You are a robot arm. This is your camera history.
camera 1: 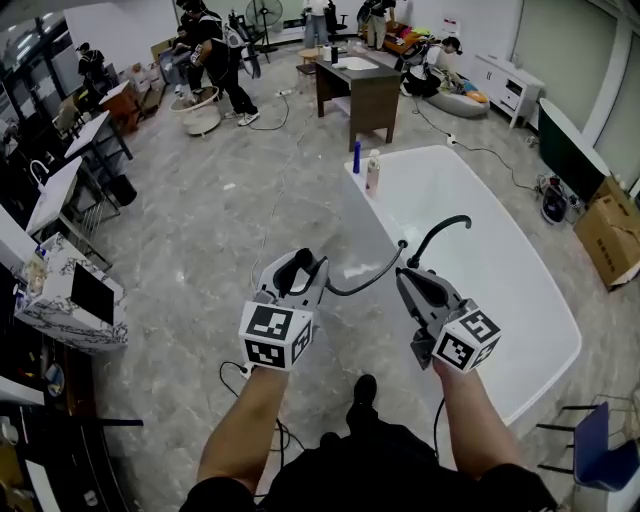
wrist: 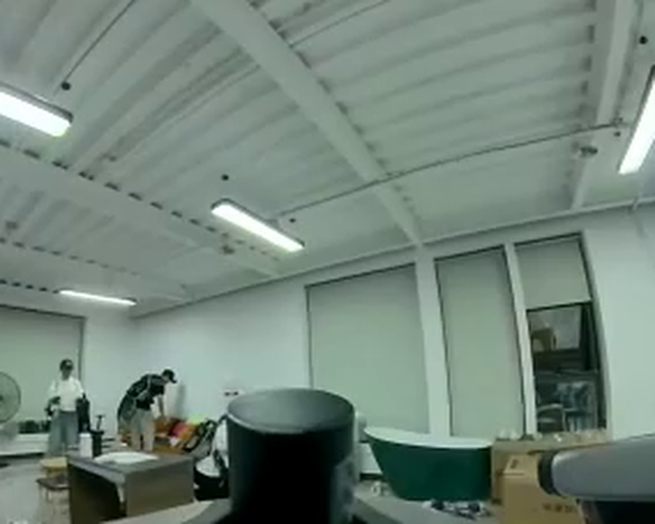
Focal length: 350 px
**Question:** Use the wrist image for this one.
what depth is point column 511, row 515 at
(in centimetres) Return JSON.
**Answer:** {"value_cm": 194}

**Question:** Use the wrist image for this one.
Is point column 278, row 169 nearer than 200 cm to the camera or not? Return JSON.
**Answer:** {"value": false}

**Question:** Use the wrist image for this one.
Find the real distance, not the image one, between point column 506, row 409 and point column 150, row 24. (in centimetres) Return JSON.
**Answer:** {"value_cm": 431}

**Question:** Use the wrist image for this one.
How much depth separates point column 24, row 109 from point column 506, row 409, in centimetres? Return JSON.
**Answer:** {"value_cm": 196}

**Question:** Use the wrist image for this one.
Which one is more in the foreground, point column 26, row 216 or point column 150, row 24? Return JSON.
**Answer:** {"value": "point column 150, row 24"}

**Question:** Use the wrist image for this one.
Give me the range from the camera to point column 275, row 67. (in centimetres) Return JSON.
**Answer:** {"value_cm": 171}

